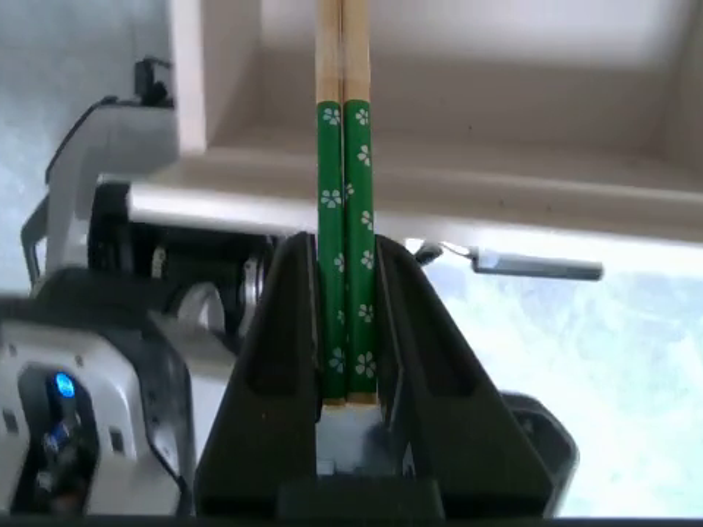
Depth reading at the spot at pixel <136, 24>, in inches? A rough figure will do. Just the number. 28
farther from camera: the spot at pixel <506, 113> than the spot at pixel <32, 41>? No.
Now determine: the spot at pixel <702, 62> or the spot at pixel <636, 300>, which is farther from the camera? spot at pixel <636, 300>
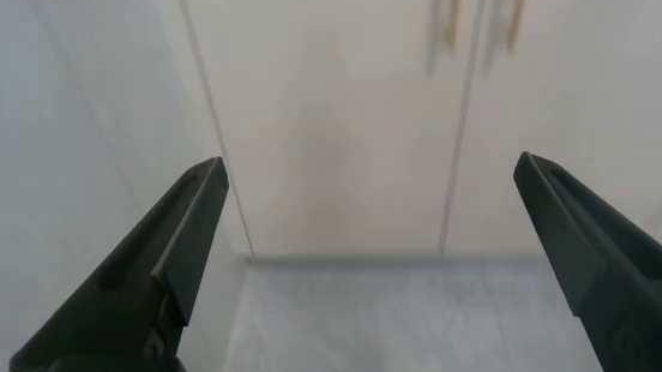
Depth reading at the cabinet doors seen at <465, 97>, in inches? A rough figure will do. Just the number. 22
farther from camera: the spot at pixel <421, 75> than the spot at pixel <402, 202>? No.
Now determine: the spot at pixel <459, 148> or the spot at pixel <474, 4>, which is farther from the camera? spot at pixel <459, 148>
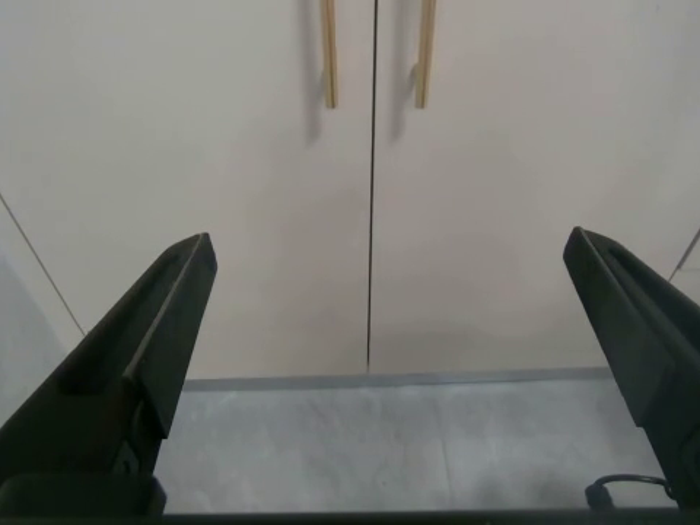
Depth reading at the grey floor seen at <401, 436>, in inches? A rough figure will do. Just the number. 29
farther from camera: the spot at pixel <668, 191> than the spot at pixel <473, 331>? No.
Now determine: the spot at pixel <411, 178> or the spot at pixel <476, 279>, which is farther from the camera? spot at pixel <476, 279>
